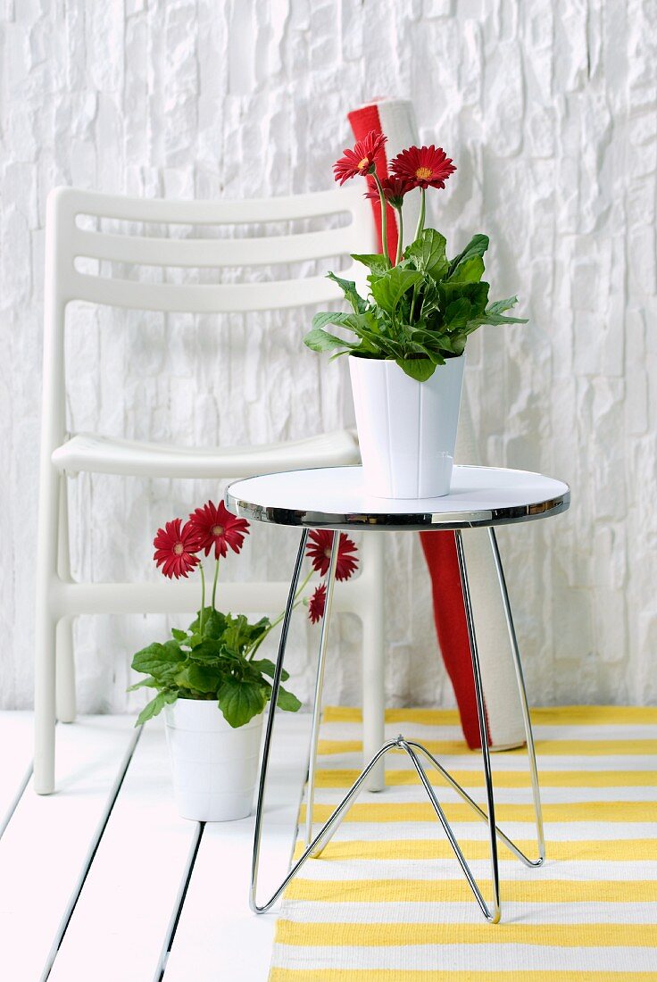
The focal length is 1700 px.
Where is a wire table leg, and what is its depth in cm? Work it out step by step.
Location: (483, 727)
Endpoints: (457, 529), (498, 919)
Size in the image = √((498 − 457)² + (919 − 529)²) = 392 px
True size ≈ 44.1 cm
Depth = focal length × true size ÷ size in the image = 1700 × 44.1 ÷ 392 = 191.2 cm
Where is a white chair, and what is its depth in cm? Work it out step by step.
Location: (177, 458)
Endpoints: (49, 792), (206, 203)
Size in the image = √((206 − 49)² + (792 − 203)²) = 610 px
True size ≈ 86.9 cm
Depth = focal length × true size ÷ size in the image = 1700 × 86.9 ÷ 610 = 242.2 cm
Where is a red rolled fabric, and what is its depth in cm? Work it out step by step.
Location: (431, 542)
Endpoints: (372, 105), (470, 744)
Size in the image = √((470 − 372)² + (744 − 105)²) = 646 px
True size ≈ 97.2 cm
Depth = focal length × true size ÷ size in the image = 1700 × 97.2 ÷ 646 = 255.8 cm
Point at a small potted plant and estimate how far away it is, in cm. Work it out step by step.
Location: (410, 332)
Endpoints: (410, 497), (412, 146)
Size in the image = √((412 − 410)² + (497 − 146)²) = 351 px
True size ≈ 39.5 cm
Depth = focal length × true size ÷ size in the image = 1700 × 39.5 ÷ 351 = 191.3 cm
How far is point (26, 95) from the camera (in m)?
2.633
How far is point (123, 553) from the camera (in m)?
2.704
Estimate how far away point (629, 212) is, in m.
2.642
